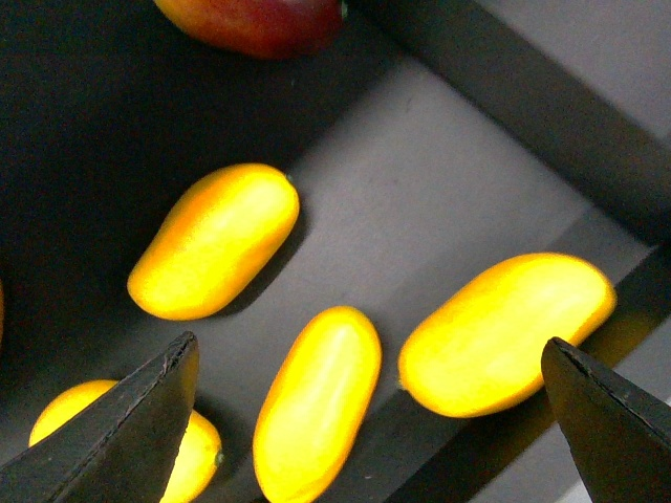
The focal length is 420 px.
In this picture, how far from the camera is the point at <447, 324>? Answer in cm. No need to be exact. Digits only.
22
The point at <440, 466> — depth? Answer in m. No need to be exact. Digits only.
0.23
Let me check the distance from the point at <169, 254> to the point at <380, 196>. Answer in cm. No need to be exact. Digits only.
13
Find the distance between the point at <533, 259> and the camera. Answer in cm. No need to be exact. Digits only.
22
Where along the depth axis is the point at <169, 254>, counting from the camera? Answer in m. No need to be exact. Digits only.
0.23
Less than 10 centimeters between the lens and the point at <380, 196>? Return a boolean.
False
